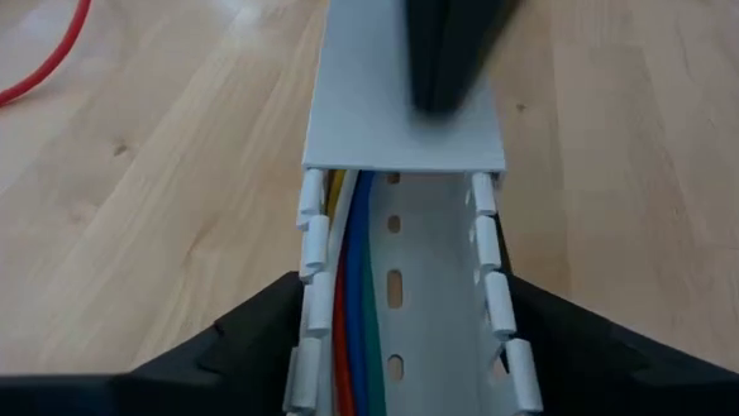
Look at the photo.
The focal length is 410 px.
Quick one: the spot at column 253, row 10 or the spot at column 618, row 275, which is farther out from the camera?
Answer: The spot at column 253, row 10
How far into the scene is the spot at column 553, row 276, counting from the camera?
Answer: 137 millimeters
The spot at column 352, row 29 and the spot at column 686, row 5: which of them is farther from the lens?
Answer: The spot at column 686, row 5
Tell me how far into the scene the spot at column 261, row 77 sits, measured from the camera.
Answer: 201 millimeters
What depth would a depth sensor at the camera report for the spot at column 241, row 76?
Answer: 202 millimeters
